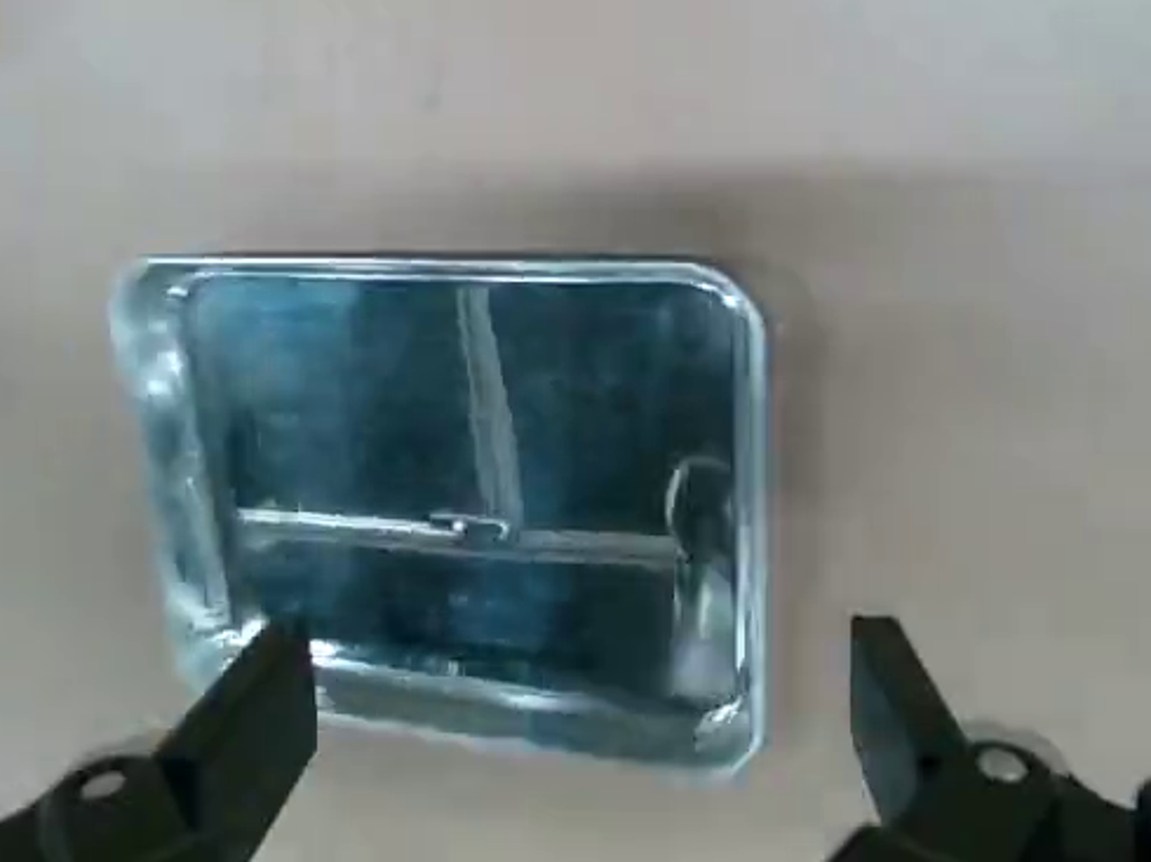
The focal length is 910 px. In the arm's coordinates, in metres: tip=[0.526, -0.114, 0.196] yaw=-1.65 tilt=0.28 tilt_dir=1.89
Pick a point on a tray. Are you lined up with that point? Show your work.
Tray: at (447, 499)
Going straight down, the gripper lands at: (747, 346)
Offset right in the picture ~ -0.124 m
Offset up in the picture ~ -0.074 m
Picture right, in the arm's axes = (cos(yaw), sin(yaw)) = (cos(-1.65), sin(-1.65)) = (-0.079, -0.997)
Picture up, in the arm's axes = (-sin(yaw), cos(yaw)) = (0.997, -0.079)
Move = offset right * picture right + offset up * picture up = -0.124 * (-0.079, -0.997) + (-0.074) * (0.997, -0.079) = (-0.064, 0.129) m
New position = tip + move = (0.526, -0.114) + (-0.064, 0.129) = (0.462, 0.015) m
Distance to move = sqrt((-0.064)**2 + 0.129**2) = 0.144 m
Lined up (within 0.02 m)? 0.144 >= 0.02, so no
